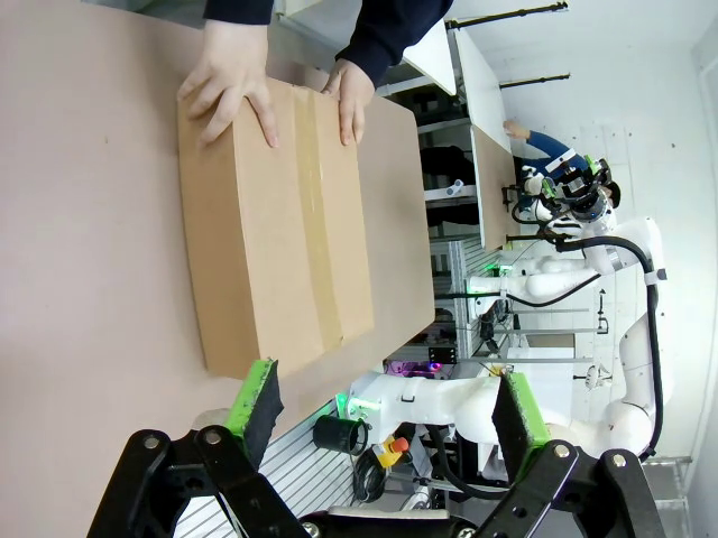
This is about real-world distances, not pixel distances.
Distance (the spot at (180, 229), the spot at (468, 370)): 183 cm.
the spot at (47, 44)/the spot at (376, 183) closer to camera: The spot at (47, 44).
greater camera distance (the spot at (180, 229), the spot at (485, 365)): The spot at (485, 365).
